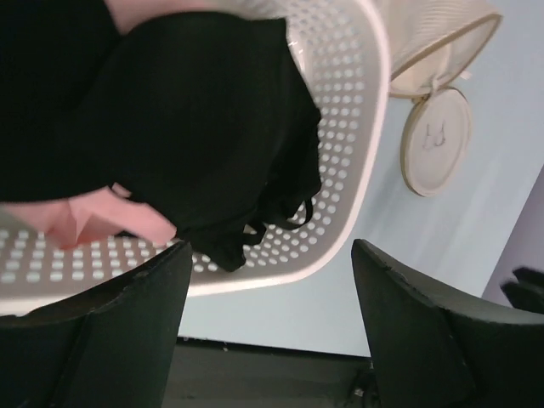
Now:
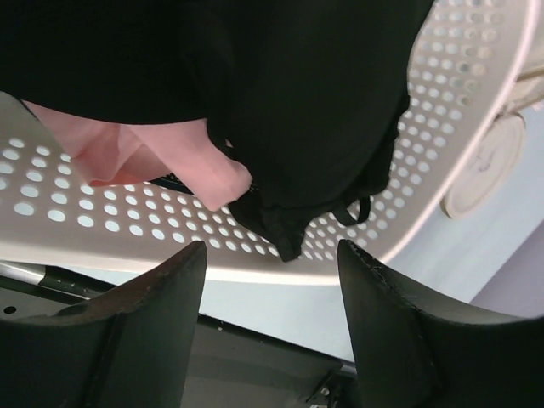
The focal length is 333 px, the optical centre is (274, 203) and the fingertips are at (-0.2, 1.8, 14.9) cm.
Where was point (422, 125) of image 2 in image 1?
[335, 128]
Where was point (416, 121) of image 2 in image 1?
[331, 126]
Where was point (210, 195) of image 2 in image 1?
[155, 234]
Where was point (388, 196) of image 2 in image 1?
[326, 195]
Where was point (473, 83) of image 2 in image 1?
[361, 85]
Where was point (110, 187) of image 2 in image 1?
[79, 247]
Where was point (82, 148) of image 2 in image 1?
[51, 225]
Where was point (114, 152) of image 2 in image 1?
[73, 222]
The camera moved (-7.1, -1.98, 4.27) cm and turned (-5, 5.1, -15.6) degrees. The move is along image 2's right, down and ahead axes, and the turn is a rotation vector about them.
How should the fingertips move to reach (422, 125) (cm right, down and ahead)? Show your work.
Match in image 1: (335, 128)
Lens distortion: small
Without the rotation = (335, 128) rotated by (5, -5.1, 15.6) degrees = (328, 114)
Disparity in x = 328 - 422 = -94 px
Pixels from centre = 328 - 274 = 54 px
Depth = (focal length · move right - pixels from centre · move ahead) / disparity = (333 · (-7.1) - 54 · 4.27) / (-94) = (-2364.3 - 230.58) / (-94) = -2594.88 / (-94) = 27.6 cm
Right of the camera = (x - centre x) · depth / focal length = (422 - 274) · 27.6 / 333 = 12.3 cm
Down from the camera = (y - centre y) · depth / focal length = (125 - 203) · 27.6 / 333 = -6.5 cm
From the fingertips = (right, down, depth) - fingertips = (12.3, -6.5, 27.6) - (-0.2, 1.8, 14.9) = (12.5, -8.3, 12.7) cm
Would closing now pinch that exact spot? no
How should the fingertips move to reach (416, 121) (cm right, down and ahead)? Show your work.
Match in image 1: (331, 126)
Lens distortion: small
Without the rotation = (331, 126) rotated by (5, -5.1, 15.6) degrees = (325, 111)
Disparity in x = 325 - 416 = -91 px
Pixels from centre = 325 - 274 = 51 px
Depth = (focal length · move right - pixels from centre · move ahead) / disparity = (333 · (-7.1) - 51 · 4.27) / (-91) = (-2364.3 - 217.77) / (-91) = -2582.07 / (-91) = 28.4 cm
Right of the camera ≈ 12.3 cm
Down from the camera ≈ -6.9 cm
From the fingertips = (right, down, depth) - fingertips = (12.3, -6.9, 28.4) - (-0.2, 1.8, 14.9) = (12.5, -8.7, 13.5) cm
Would closing now pinch that exact spot? no
